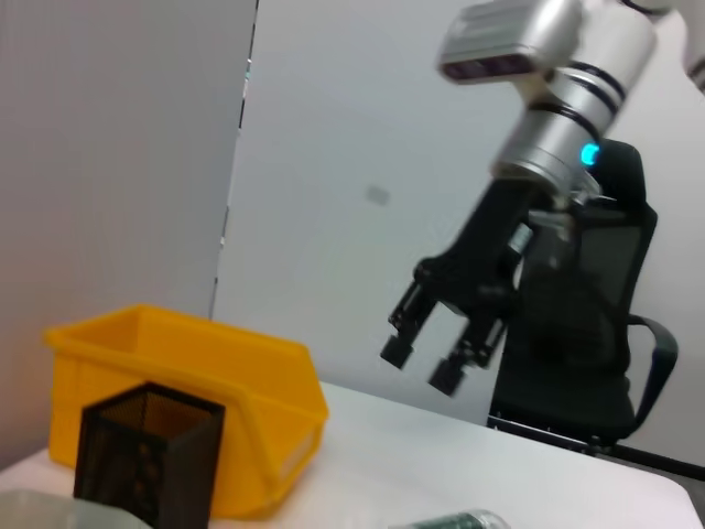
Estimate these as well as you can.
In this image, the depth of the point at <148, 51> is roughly 26.3 inches.
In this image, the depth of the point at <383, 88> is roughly 33.2 inches.
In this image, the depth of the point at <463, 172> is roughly 33.2 inches.
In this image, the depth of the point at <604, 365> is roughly 86.8 inches.
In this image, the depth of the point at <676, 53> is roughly 87.0 inches.
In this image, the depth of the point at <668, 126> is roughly 88.6 inches.
